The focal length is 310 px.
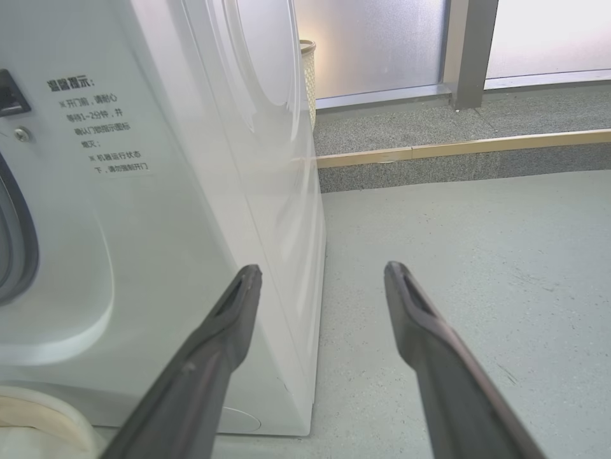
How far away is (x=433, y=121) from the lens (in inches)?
35.71

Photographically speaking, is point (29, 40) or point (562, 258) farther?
point (562, 258)

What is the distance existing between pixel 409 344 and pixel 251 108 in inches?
9.10

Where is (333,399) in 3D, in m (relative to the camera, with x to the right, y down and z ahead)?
(0.042, 0.258, 0.471)

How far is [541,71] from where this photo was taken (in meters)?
0.942

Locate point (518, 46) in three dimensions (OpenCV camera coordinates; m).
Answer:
(0.656, -0.564, 0.902)

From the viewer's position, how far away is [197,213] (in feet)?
0.595

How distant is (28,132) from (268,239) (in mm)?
178

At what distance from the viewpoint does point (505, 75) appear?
0.960 meters

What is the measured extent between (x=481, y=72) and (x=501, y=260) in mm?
604

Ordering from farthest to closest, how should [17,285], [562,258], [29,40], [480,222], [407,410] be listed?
[480,222] → [562,258] → [407,410] → [17,285] → [29,40]

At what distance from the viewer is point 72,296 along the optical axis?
27.6 cm

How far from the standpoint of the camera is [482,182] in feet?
2.738

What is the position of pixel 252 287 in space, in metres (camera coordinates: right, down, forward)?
(-0.016, 0.018, 0.097)

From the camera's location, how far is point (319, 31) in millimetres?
956

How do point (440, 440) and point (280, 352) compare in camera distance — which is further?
point (280, 352)

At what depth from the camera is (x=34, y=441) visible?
14.90 inches

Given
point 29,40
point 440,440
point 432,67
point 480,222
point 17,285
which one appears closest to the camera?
point 440,440

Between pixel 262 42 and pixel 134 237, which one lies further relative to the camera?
pixel 262 42

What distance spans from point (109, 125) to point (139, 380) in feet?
0.911

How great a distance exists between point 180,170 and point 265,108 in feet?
0.518

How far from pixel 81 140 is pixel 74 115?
13 millimetres

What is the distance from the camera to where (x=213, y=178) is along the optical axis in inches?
7.36
